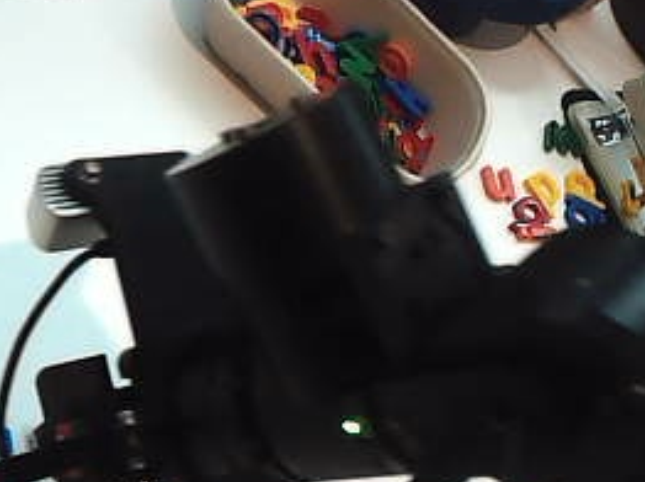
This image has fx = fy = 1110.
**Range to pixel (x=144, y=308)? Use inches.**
It's 14.7 in away.

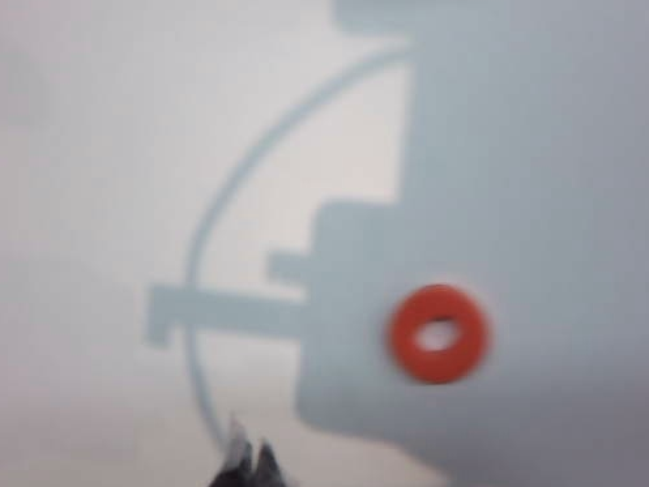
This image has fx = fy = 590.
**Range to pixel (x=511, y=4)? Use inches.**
It's 5.6 in away.

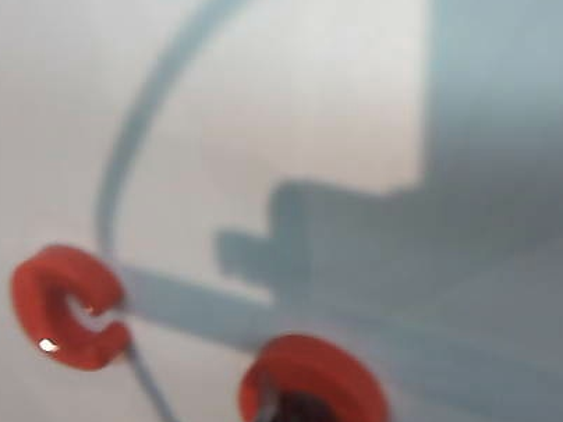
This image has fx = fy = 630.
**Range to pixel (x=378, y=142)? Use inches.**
It's 3.2 in away.

